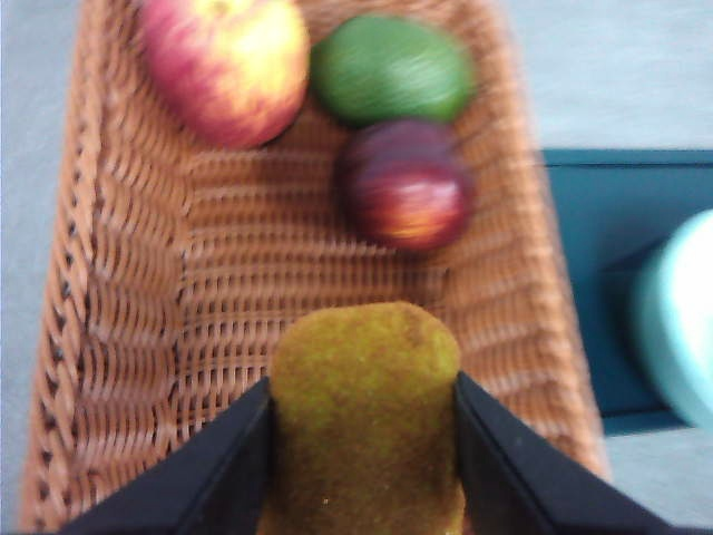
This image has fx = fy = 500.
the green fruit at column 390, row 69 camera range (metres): 0.23
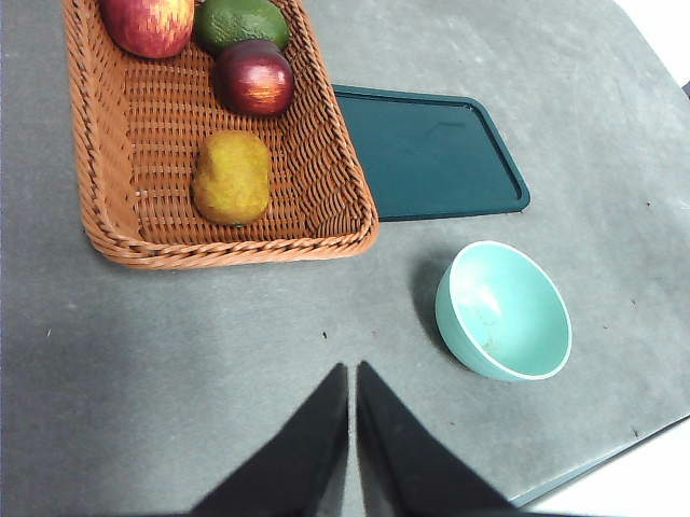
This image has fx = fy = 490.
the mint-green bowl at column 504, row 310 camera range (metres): 0.46
